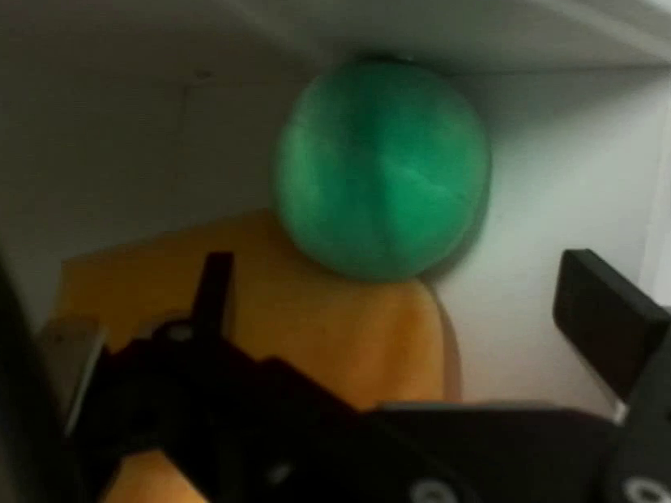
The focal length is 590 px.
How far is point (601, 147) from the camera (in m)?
0.16
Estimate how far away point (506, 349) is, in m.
0.18
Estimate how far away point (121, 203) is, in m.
0.34
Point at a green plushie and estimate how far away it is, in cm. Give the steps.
Position in the image: (382, 151)
Opposite edges: (364, 279), (399, 62)
Size in pixels = sqrt((399 - 364)^2 + (279 - 62)^2) = 220 px
True size ≈ 6.5 cm
Distance from the camera = focal length * true size / size in pixels = 590 * 6.5 / 220 = 17.4 cm
